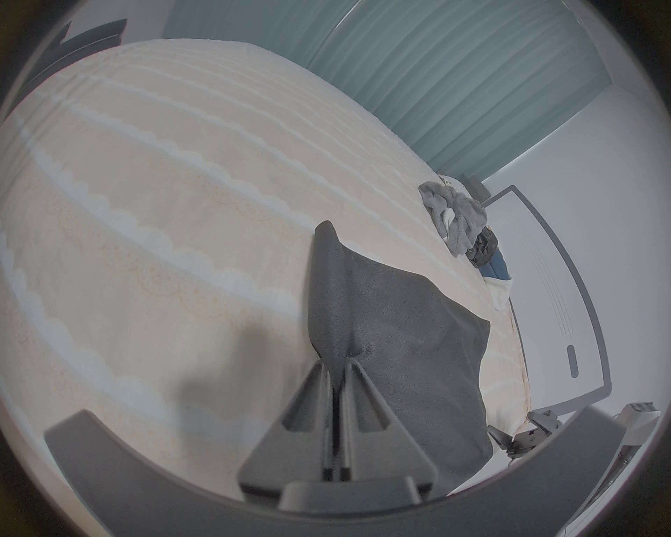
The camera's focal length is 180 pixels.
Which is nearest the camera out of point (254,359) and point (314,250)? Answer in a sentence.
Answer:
That's point (254,359).
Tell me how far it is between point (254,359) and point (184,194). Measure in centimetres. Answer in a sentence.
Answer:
It's about 11.9 centimeters.
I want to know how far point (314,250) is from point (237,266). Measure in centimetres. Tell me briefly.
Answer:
5.9 centimeters or so.
